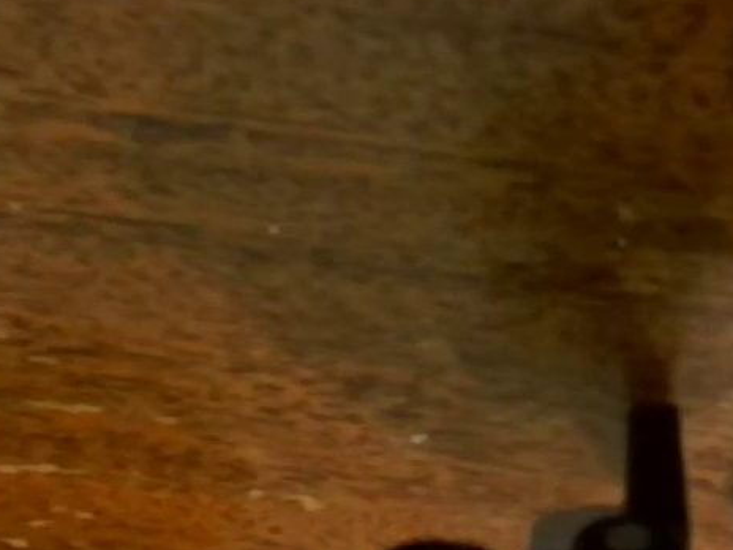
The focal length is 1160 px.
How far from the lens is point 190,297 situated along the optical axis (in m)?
0.17

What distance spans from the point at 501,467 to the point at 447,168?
4.7 cm

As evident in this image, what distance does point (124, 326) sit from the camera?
0.578 feet

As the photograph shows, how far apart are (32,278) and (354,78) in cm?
5.6

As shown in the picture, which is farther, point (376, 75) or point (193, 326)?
point (193, 326)

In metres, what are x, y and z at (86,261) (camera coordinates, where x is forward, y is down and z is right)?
(0.173, -0.001, -0.037)

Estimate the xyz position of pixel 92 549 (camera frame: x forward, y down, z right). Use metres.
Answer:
(0.195, 0.044, -0.042)

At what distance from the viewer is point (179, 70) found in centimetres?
15.9

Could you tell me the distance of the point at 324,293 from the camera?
16.7 centimetres

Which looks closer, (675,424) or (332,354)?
(675,424)

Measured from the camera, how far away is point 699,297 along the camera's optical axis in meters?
0.15

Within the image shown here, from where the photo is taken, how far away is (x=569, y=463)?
0.560 feet

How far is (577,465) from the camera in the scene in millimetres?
171

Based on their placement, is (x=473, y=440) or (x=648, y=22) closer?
(x=648, y=22)

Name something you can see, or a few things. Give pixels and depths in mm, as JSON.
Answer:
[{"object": "glossy reddish-brown wooden table", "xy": [75, 199], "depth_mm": 169}]

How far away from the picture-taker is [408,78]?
6.00 inches

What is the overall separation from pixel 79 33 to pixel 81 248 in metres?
0.03

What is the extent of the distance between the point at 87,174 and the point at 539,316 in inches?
2.48
